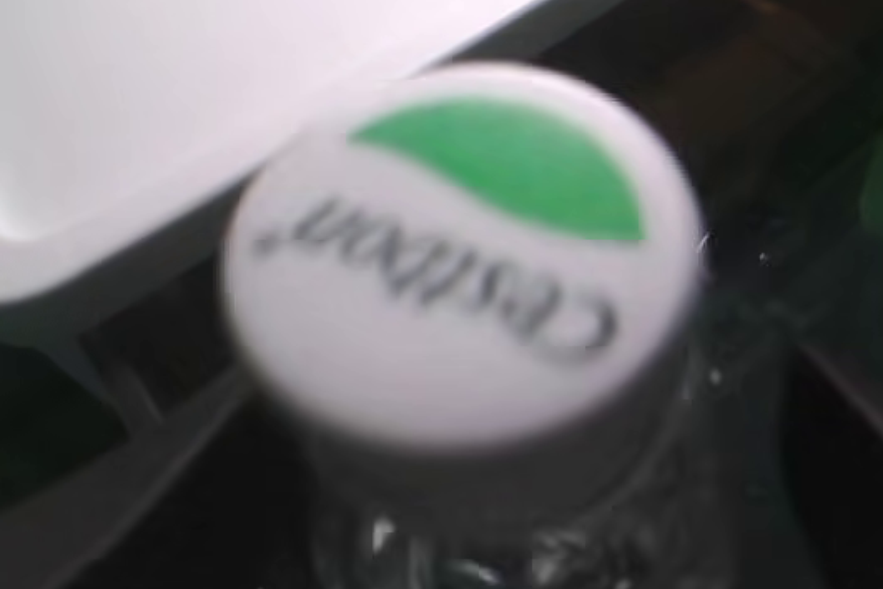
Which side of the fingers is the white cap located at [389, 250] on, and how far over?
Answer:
Approximately 0.015 m left.
